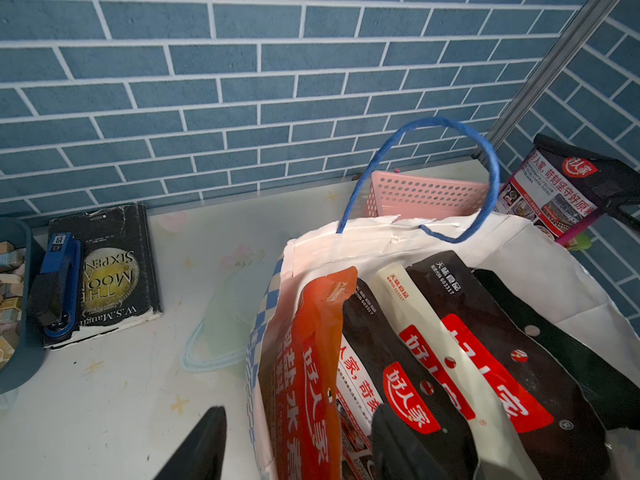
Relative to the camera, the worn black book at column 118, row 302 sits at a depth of 16 inches.
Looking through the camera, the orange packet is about 7 inches away.
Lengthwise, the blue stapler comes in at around 6 inches.
